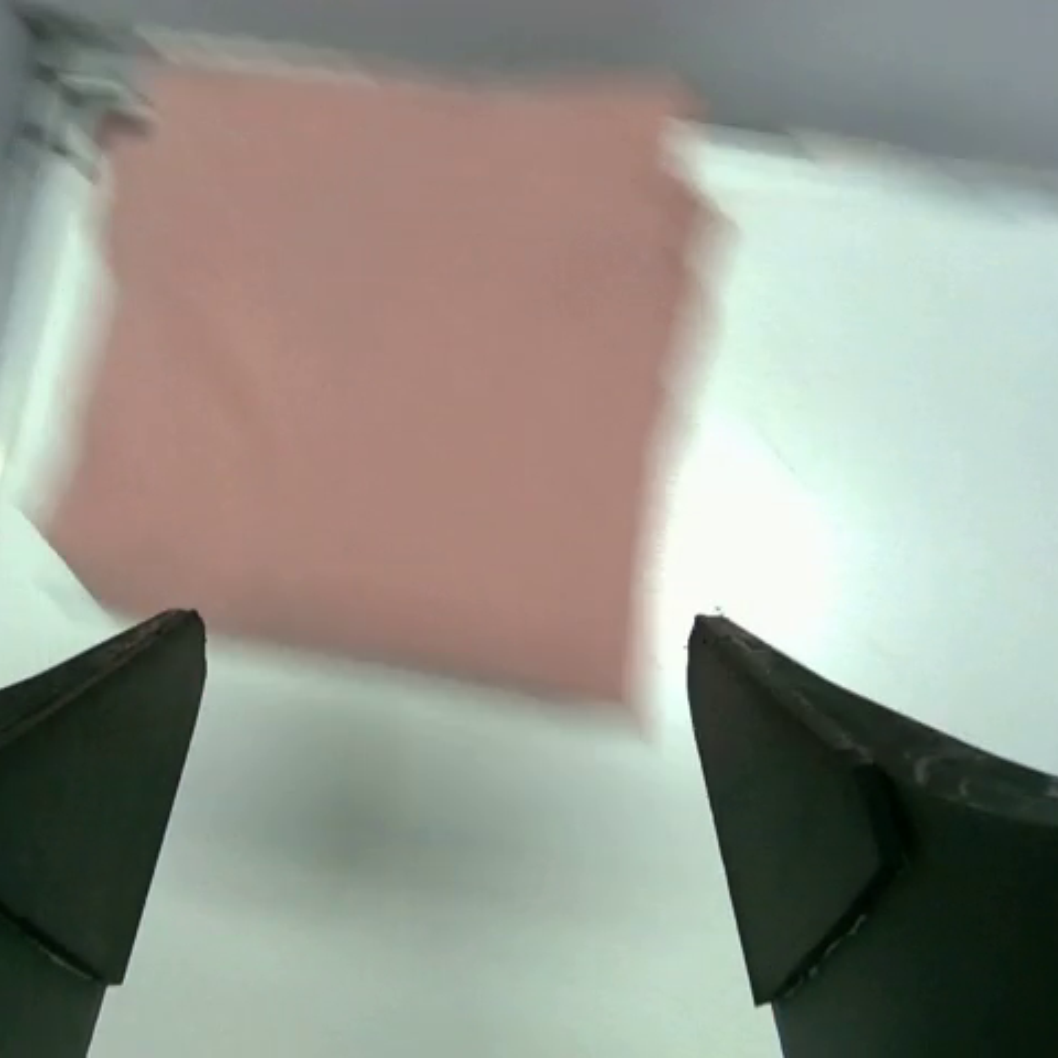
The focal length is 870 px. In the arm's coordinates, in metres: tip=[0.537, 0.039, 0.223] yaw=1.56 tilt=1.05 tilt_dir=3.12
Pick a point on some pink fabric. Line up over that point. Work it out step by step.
Pink fabric: pixel (369, 428)
Spot straight below the gripper: (452, 661)
Error right in the image ≈ -0.034 m
Error up in the image ≈ 0.092 m
Image right, in the arm's axes = (cos(yaw), sin(yaw)) = (cos(1.56), sin(1.56)) = (0.011, 1.000)
Image up, in the arm's axes = (-sin(yaw), cos(yaw)) = (-1.000, 0.011)
Move = error right × image right + error up × image up = -0.034 × (0.011, 1.000) + 0.092 × (-1.000, 0.011) = (-0.092, -0.033) m
Target = tip + move = (0.537, 0.039) + (-0.092, -0.033) = (0.445, 0.006) m
Length of the move = √((-0.092)² + (-0.033)²) = 0.098 m
Lined up before moving (within 0.02 m)? 0.098 ≥ 0.02, so no
